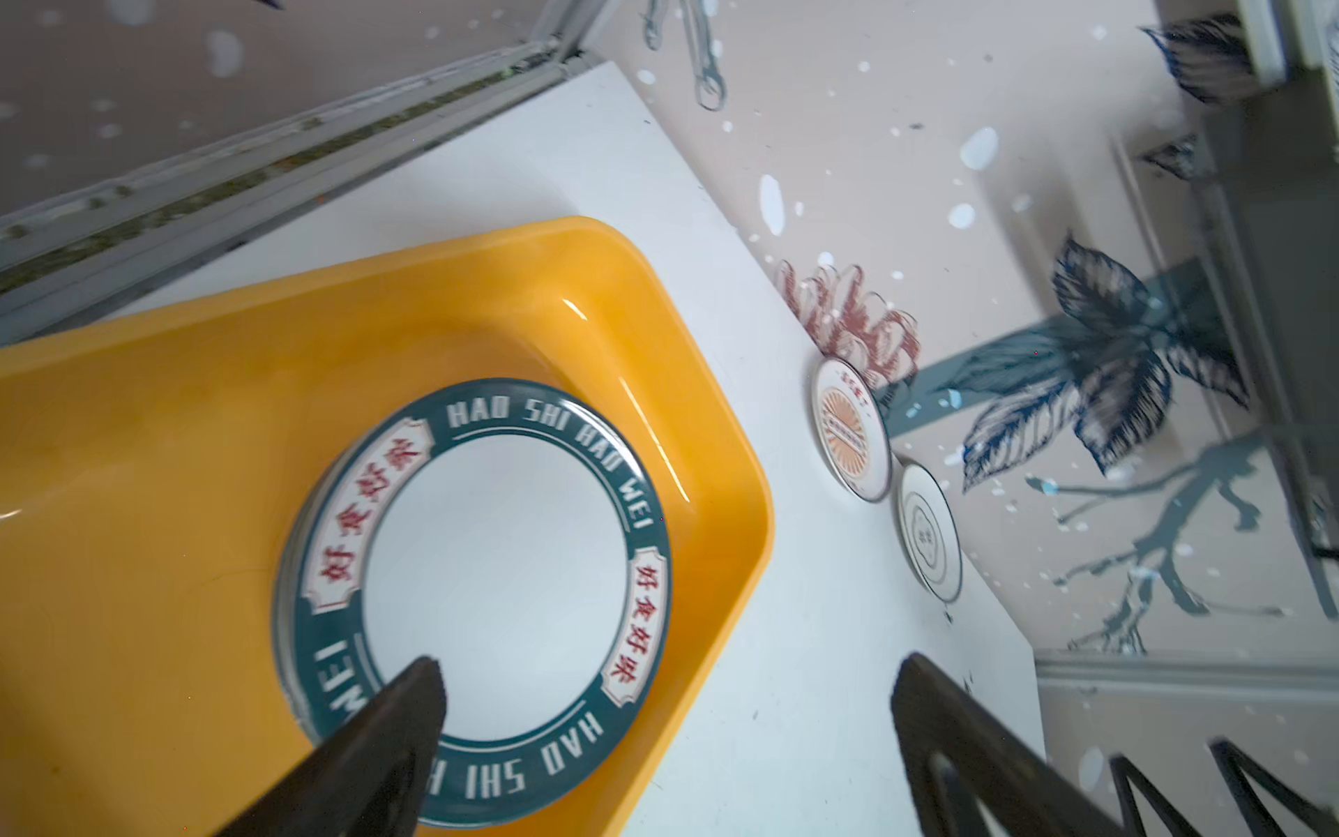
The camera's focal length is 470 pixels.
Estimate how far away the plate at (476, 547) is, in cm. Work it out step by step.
Physical size: about 17.5 cm
Edge pixels: (323, 477), (636, 713)
Size in the image = sqrt((636 - 323)^2 + (713 - 477)^2) = 392 px
Depth = focal length * physical size / size in the image = 470 * 17.5 / 392 = 21.0 cm
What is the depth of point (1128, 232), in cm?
45.4
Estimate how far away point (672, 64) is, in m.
0.49
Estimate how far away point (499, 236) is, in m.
0.25
